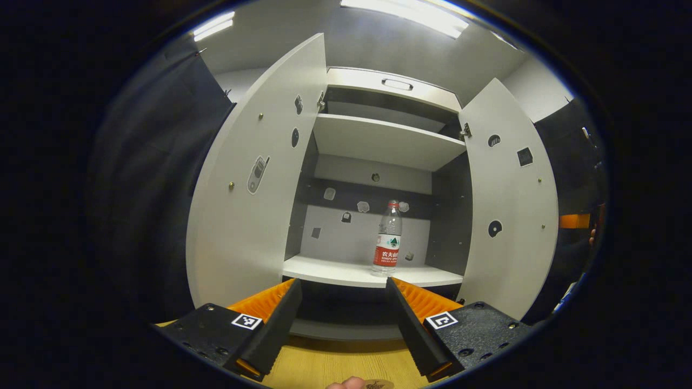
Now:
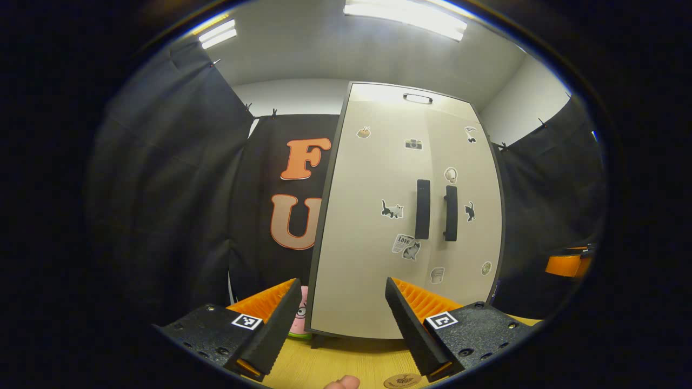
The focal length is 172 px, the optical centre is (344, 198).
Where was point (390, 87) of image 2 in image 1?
[370, 73]
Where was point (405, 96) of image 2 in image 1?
[384, 81]
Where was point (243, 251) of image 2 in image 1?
hidden
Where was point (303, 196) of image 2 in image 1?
hidden
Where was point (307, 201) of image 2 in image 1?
hidden
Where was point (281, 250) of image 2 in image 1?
hidden
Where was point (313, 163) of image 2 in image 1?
hidden
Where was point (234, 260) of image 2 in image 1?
hidden
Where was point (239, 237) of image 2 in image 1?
hidden
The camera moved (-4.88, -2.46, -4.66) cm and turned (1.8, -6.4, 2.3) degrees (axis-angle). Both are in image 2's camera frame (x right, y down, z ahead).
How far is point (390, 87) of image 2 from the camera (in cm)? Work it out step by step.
Match in image 1: (370, 73)
Lens distortion: too large to triangulate
Estimated depth ≈ 53.6 cm
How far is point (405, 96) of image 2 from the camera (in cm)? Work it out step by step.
Match in image 1: (384, 81)
Lens distortion: too large to triangulate
Estimated depth ≈ 51.1 cm
